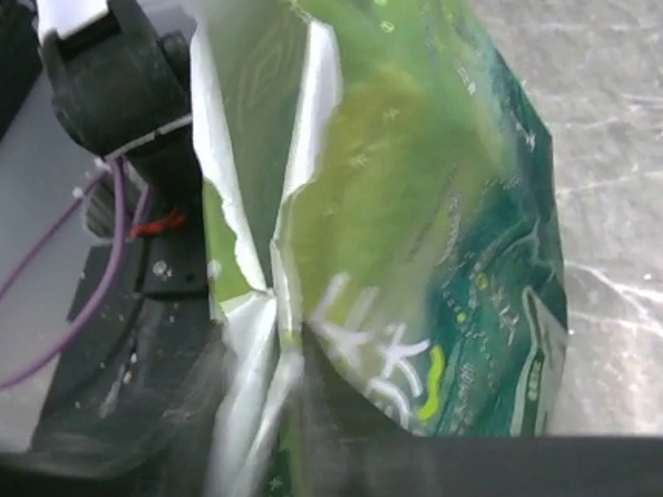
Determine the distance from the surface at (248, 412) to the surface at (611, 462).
roughly 8.3 centimetres
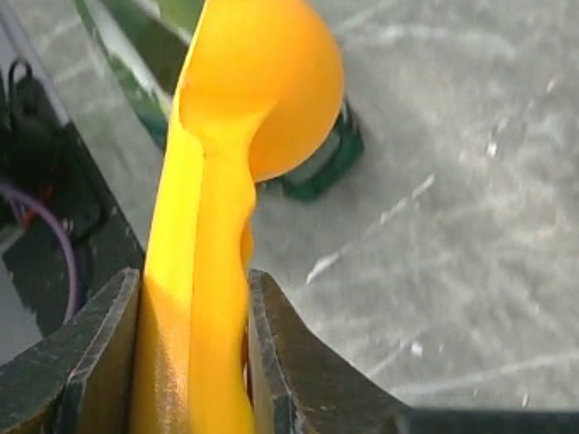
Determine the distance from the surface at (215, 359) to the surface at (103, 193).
roughly 48.9 centimetres
